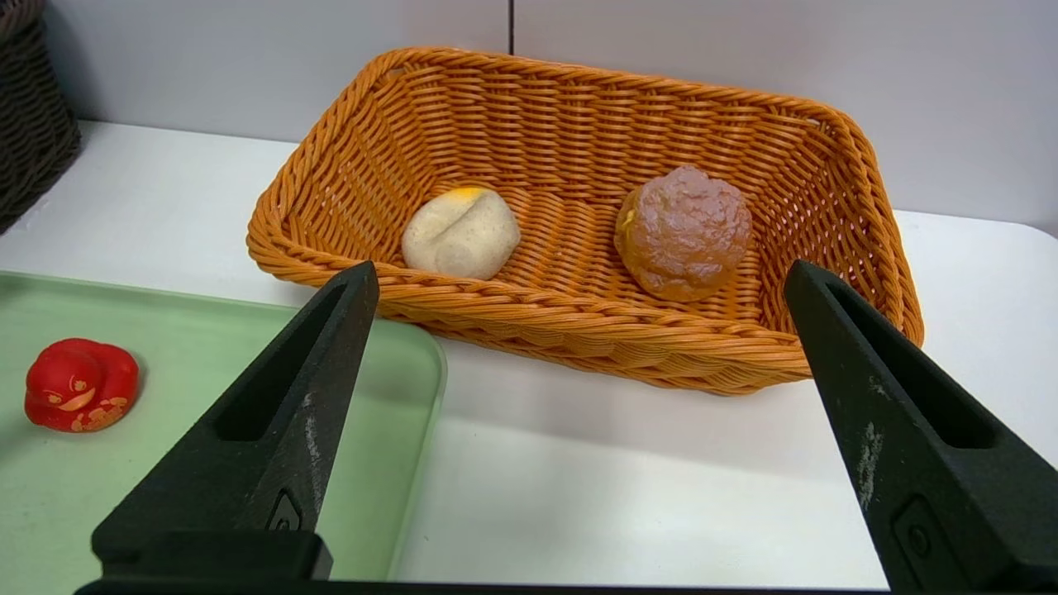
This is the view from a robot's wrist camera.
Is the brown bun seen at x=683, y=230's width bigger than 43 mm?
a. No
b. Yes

b

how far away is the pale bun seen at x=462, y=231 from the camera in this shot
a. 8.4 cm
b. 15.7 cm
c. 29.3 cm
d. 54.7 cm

c

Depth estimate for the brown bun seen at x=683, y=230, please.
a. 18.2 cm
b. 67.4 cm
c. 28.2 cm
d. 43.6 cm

c

